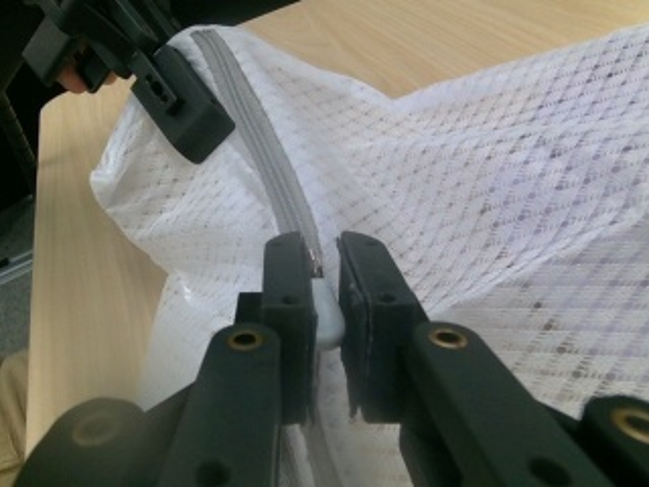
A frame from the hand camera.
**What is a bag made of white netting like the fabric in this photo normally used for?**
Holding laundry in the wash

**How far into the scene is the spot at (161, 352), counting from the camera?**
~0.19m

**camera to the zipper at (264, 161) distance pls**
~0.14m

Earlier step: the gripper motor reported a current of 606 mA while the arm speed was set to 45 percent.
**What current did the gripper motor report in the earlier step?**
606 mA

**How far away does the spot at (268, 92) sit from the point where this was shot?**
~0.16m

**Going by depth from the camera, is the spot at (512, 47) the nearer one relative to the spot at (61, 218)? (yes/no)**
no

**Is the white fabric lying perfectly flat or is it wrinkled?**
The white fabric is wrinkled, with visible folds.

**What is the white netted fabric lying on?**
A light wooden table

